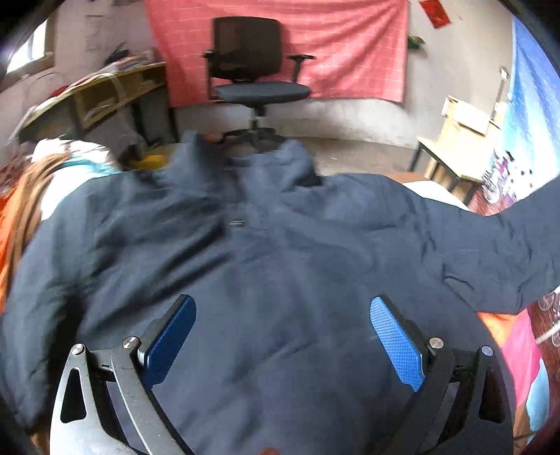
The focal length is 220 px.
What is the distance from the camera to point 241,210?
238 mm

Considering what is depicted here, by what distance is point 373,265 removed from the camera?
17.5 centimetres

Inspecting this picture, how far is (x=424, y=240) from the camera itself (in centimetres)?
20.6

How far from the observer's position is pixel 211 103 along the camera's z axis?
1.298 m

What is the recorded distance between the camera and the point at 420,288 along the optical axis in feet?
0.525

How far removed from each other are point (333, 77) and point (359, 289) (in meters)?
1.669

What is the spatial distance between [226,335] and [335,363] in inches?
2.89

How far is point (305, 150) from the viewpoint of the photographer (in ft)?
1.002

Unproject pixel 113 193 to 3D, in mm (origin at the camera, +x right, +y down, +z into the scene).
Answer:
(-185, -45, 181)

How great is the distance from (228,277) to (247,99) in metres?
0.968

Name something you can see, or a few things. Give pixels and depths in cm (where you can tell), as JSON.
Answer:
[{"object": "office chair", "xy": [257, 74], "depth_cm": 108.1}, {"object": "desk shelves", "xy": [105, 102]}, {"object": "striped blanket", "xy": [518, 336]}]

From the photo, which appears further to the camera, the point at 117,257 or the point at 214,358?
the point at 117,257

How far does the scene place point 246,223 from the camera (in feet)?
0.712

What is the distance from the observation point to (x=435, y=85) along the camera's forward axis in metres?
1.223

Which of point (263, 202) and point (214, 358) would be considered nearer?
point (214, 358)

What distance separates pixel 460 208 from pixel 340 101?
158.3 centimetres

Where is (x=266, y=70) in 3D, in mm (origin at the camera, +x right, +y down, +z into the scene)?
(-90, -1049, 1071)

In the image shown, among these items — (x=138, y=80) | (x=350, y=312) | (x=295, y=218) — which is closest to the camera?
(x=350, y=312)
